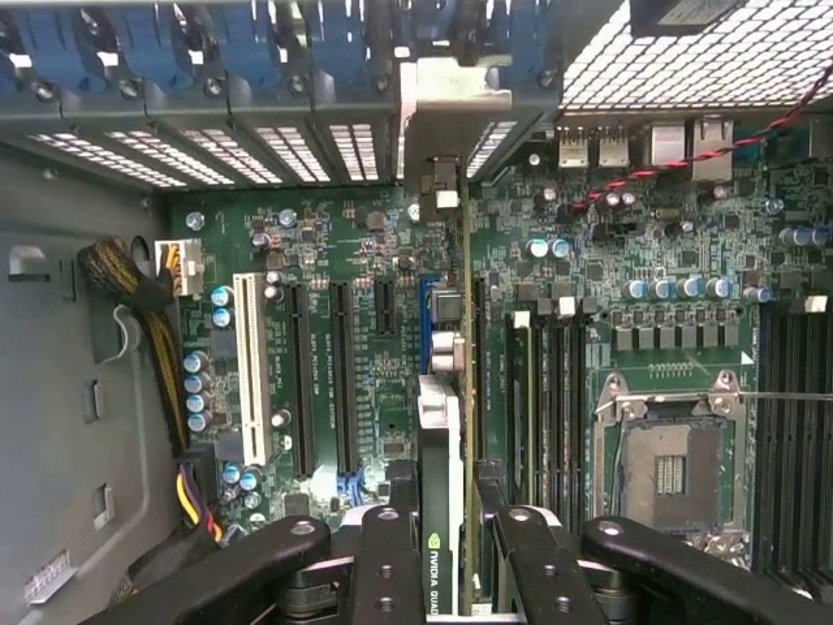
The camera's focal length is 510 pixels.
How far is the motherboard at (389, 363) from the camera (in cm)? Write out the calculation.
Physical size ≈ 27.1 cm
Edges: (185, 363), (758, 363)
Apparent size = 758 - 185 = 573 px
Depth = focal length · physical size / apparent size = 510 · 27.1 / 573 = 24.1 cm
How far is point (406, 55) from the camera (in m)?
0.120
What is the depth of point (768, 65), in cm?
15.8
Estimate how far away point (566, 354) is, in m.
0.240
